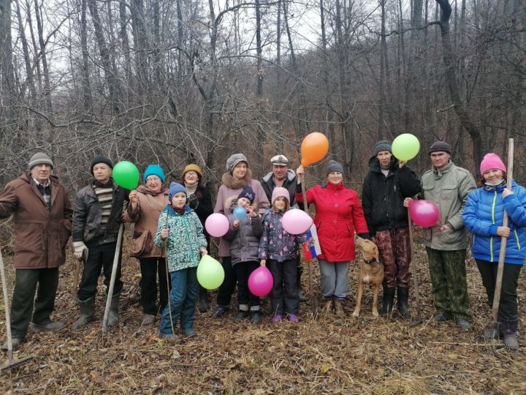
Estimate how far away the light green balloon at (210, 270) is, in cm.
374.4
